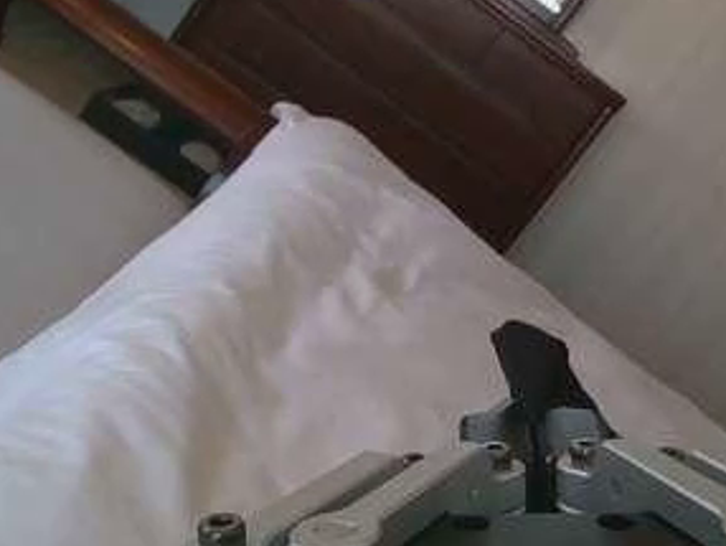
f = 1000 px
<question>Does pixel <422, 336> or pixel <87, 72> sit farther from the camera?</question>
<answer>Pixel <87, 72>.</answer>
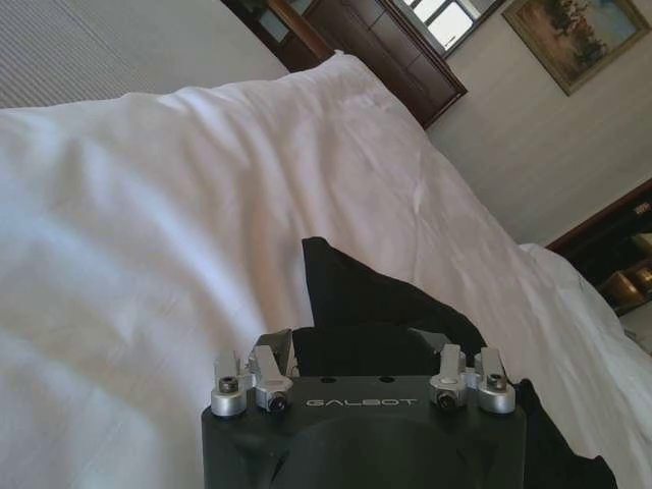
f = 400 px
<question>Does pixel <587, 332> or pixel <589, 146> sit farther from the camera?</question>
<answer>Pixel <589, 146>.</answer>
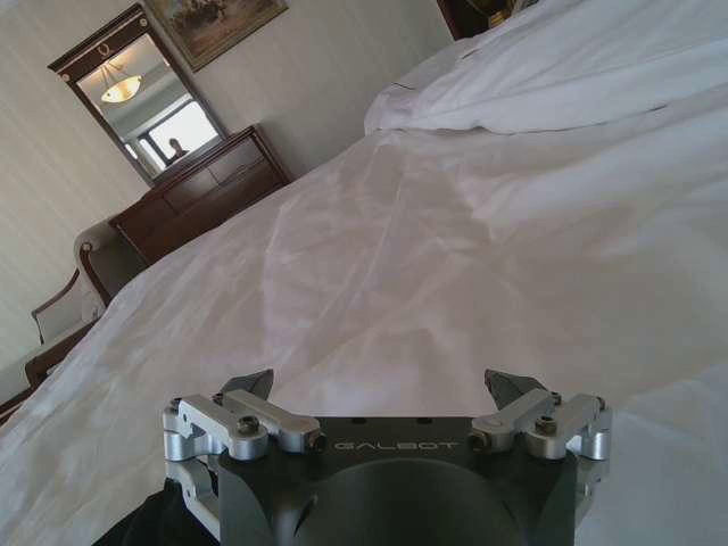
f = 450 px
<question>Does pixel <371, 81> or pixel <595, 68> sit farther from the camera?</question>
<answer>Pixel <371, 81>.</answer>
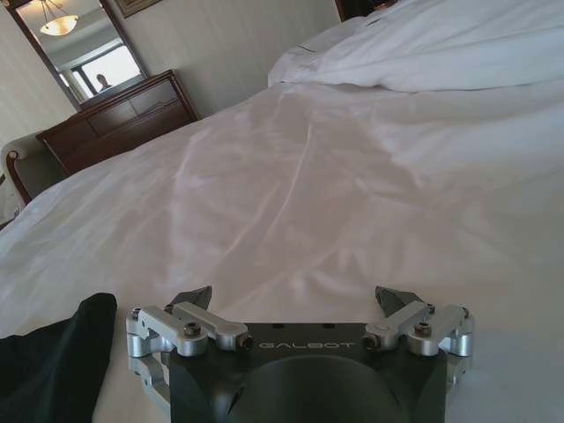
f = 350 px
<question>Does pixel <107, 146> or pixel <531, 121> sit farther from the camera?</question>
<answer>Pixel <107, 146>.</answer>
